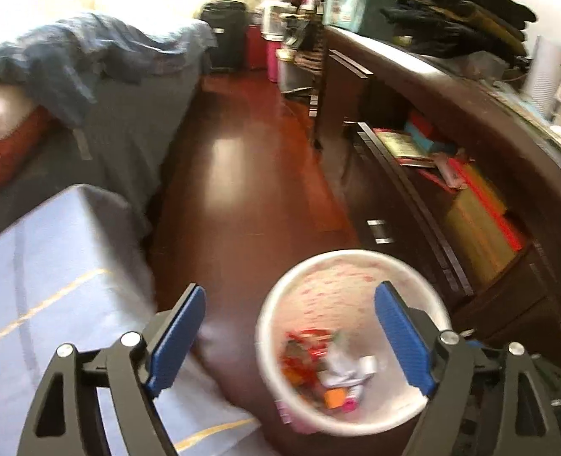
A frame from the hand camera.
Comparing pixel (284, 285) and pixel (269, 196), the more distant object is pixel (269, 196).
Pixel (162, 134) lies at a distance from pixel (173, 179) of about 23.7 cm.
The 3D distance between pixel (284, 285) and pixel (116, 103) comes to 55.8 cm.
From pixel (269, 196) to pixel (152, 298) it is 62.8 cm.
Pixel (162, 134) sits 83.8 cm from the camera.
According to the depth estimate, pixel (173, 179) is 103.1 cm from the camera.
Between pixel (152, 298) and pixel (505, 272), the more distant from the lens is pixel (152, 298).
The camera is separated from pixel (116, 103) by 46.5 cm.
